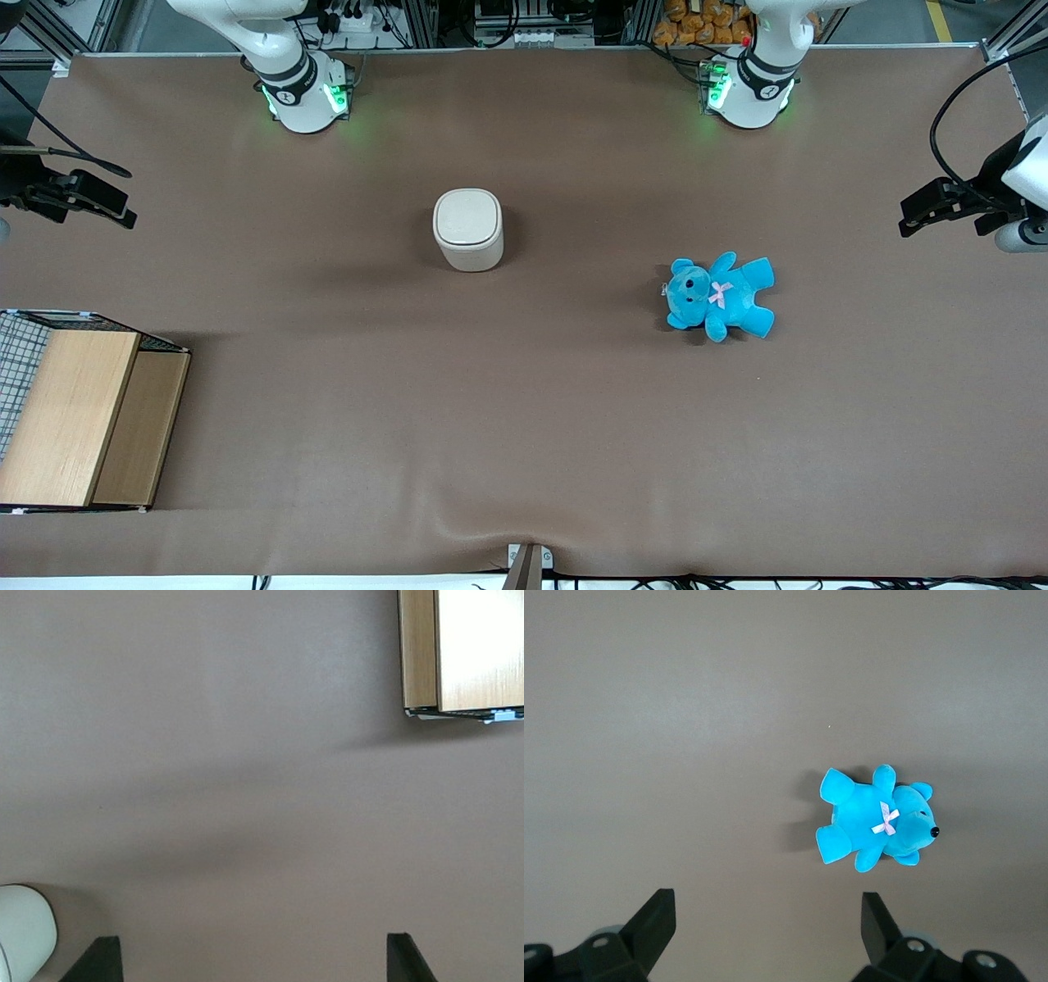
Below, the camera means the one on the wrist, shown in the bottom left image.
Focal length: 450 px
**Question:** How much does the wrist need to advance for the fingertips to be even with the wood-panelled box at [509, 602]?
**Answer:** 28.8 cm

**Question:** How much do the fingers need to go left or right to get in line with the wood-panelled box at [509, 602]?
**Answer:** 21.6 cm right

